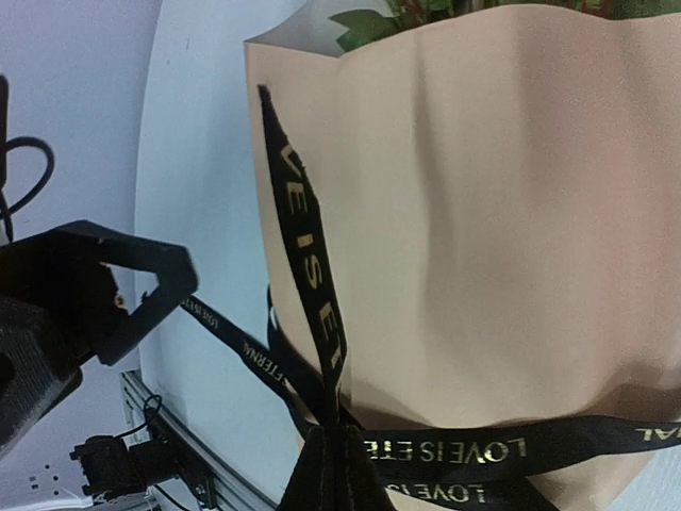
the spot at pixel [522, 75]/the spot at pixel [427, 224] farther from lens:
The spot at pixel [427, 224].
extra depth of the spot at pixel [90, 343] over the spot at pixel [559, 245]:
3.0 cm.
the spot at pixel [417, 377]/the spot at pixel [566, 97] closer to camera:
The spot at pixel [566, 97].
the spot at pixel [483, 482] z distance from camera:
12.6 cm.
